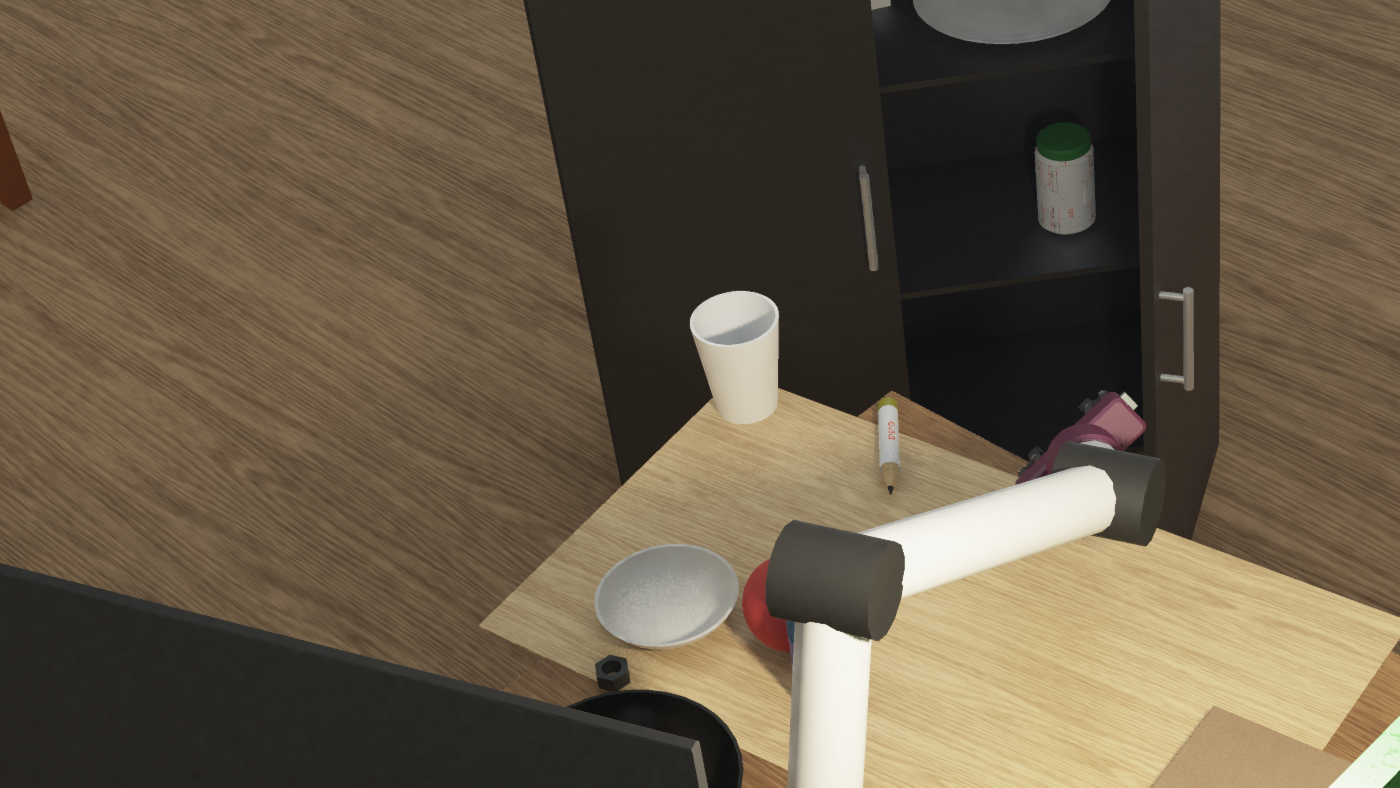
what's the real distance the surface at (628, 637) to the nut at (611, 667)
I need it in m.
0.03 m.

What's the length of the vector from the bowl at (666, 596) to the surface at (818, 2) in m?
0.91 m.

Camera distance of the cup at (739, 353) in m?
2.15 m.

The surface at (818, 2) or the nut at (611, 667): which one is nearer the camera?
The nut at (611, 667).

How far does the marker at (889, 440) lie from the point of view of this shot in m?
2.15 m.

the camera and the surface at (647, 639) less than 1 m apart? Answer yes or no.
No.

If you measured straight from the marker at (889, 440) to the cup at (739, 353) with a ruler, what would you get in m?
0.15 m.

Of the surface at (982, 131) and the bowl at (666, 596), which lies nearer to the camera?
The bowl at (666, 596).

